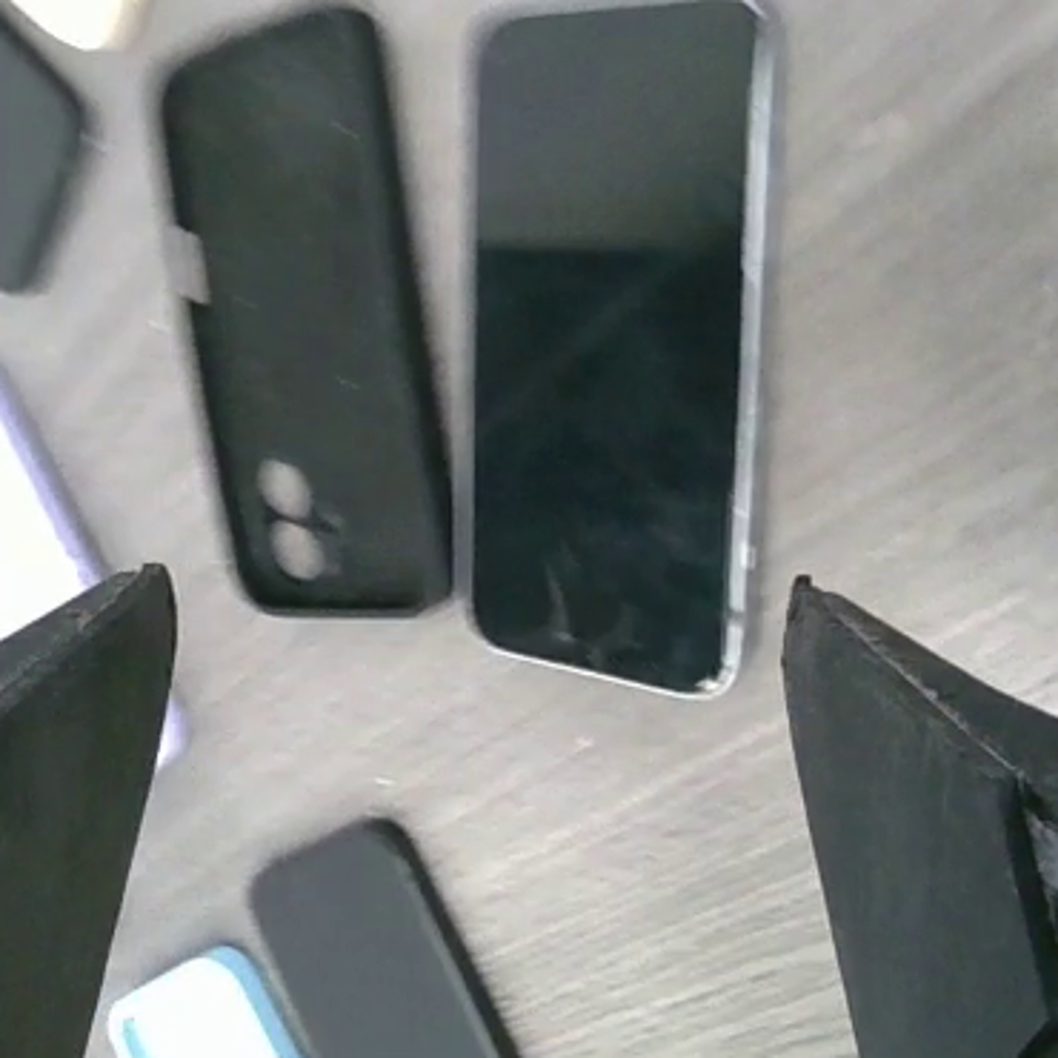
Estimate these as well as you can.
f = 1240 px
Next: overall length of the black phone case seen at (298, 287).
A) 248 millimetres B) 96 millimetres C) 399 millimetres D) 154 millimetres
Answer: D
